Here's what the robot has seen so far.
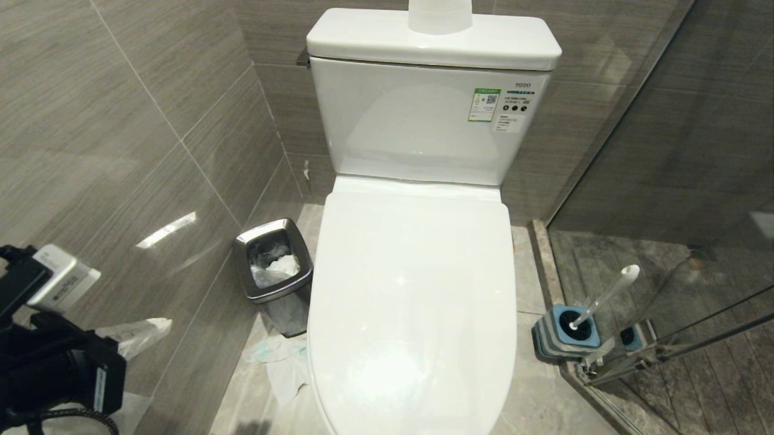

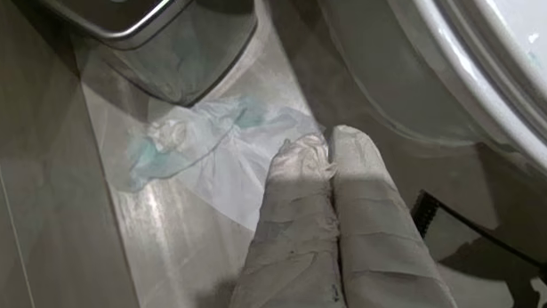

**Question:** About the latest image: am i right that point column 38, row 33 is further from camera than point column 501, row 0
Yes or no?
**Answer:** yes

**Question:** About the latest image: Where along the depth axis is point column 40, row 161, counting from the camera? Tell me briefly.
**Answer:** Close to 58.3 cm.

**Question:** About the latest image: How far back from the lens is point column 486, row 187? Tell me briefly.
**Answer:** Depth: 75.2 cm.

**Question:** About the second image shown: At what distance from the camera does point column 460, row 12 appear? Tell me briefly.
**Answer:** Roughly 32.6 cm from the viewpoint.

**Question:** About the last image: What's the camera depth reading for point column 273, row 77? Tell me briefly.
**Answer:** 79.2 cm from the camera.

